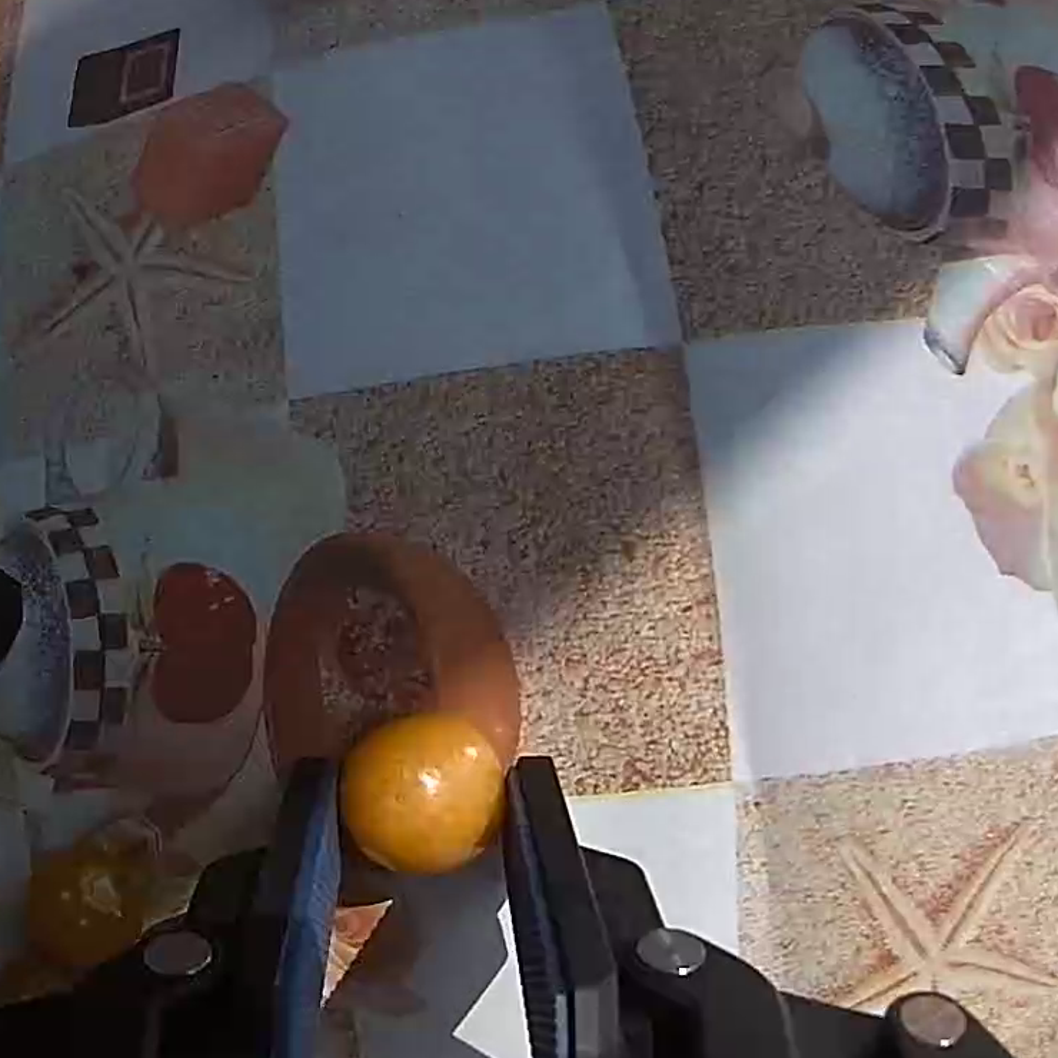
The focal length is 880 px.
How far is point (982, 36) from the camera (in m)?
0.11
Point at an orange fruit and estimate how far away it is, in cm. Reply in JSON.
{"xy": [419, 799], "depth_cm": 11.3}
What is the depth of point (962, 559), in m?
0.11
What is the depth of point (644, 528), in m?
0.13
